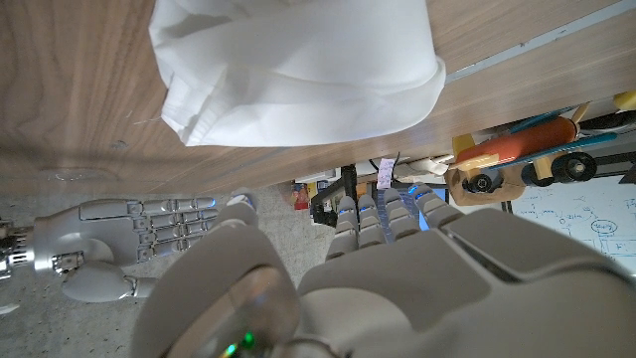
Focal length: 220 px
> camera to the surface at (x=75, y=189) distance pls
Roughly 20.9 inches.
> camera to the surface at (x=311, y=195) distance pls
Roughly 41.4 inches.
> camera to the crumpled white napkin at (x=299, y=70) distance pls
Roughly 5.5 inches.
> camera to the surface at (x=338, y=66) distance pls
Roughly 5.6 inches.
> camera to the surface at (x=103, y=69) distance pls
Roughly 6.2 inches.
